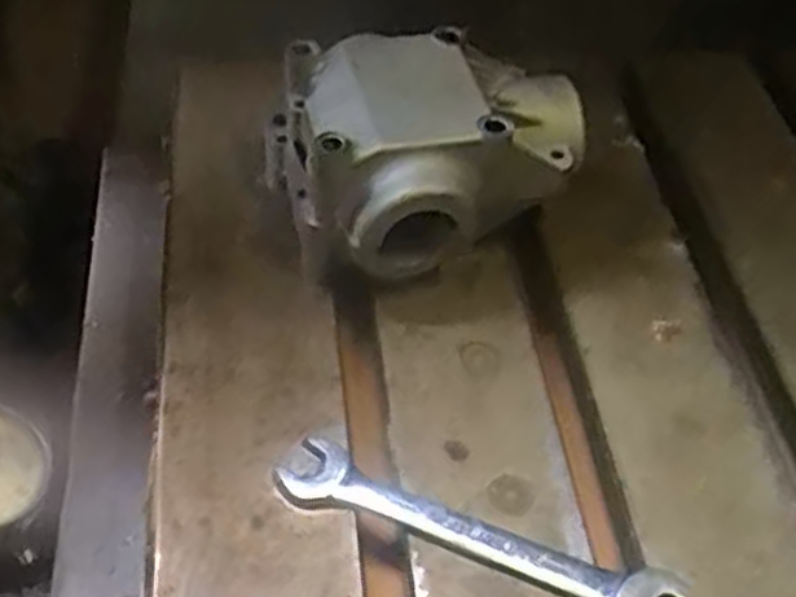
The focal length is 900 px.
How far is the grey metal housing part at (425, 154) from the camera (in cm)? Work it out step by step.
Edges: (264, 150), (585, 150)
Actual span ≈ 17.4 cm
Apparent span = 585 − 264 = 321 px
Distance = focal length × actual span ÷ apparent span = 900 × 17.4 ÷ 321 = 48.8 cm
